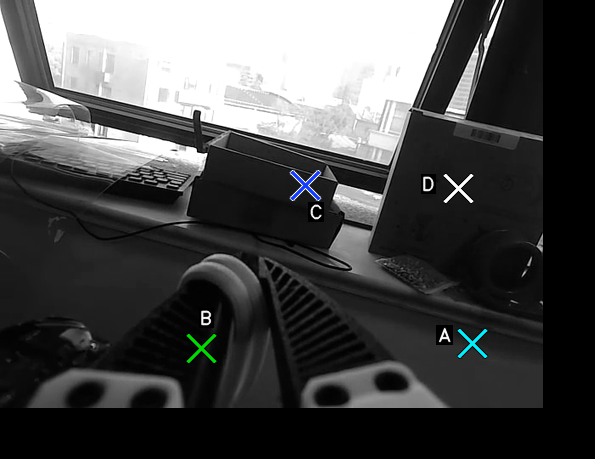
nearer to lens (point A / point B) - Point B.
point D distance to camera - 49.9 centimeters.
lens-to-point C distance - 47.1 centimeters.
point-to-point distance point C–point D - 20.3 centimeters.
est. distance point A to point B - 48.9 centimeters.
